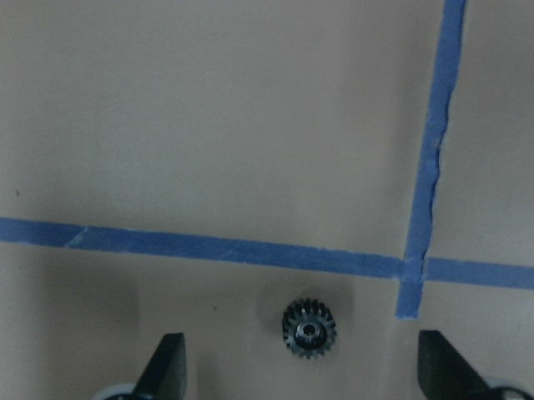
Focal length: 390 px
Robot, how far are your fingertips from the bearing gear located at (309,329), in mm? 6 millimetres
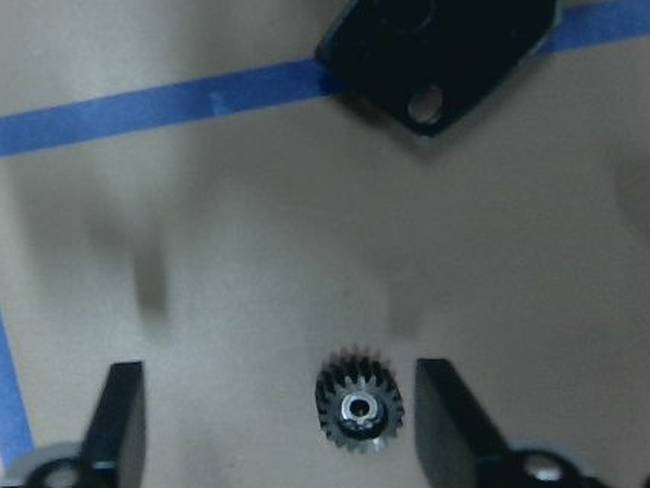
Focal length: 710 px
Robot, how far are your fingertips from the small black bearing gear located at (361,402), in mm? 32 millimetres
